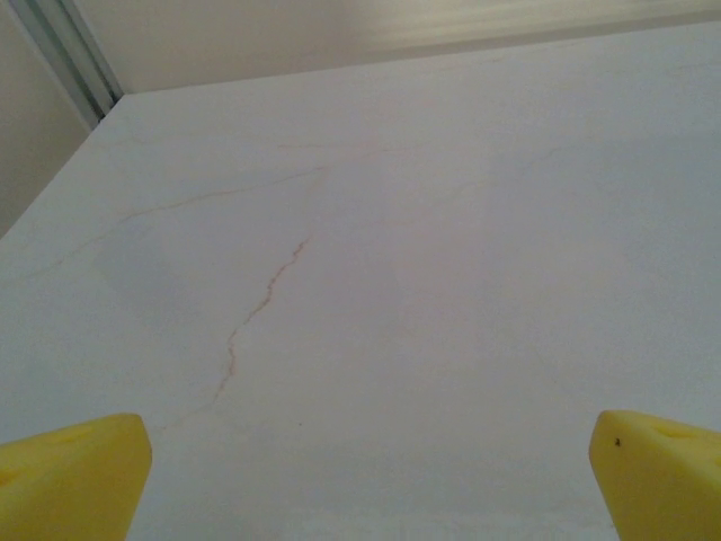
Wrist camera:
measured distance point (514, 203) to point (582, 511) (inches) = 6.1
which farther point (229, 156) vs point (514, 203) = point (229, 156)
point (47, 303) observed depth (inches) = 9.7
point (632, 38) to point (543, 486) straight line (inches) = 14.6
